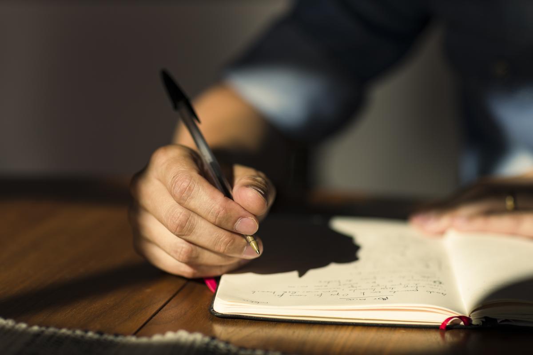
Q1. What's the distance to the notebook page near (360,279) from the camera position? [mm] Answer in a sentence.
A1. The notebook page near (360,279) sits about 485 mm away.

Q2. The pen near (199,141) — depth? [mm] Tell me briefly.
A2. Close to 499 mm.

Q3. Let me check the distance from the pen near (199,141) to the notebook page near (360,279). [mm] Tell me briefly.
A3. Around 127 mm.

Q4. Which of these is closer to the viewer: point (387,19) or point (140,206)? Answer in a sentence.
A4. Point (140,206) is the nearer one.

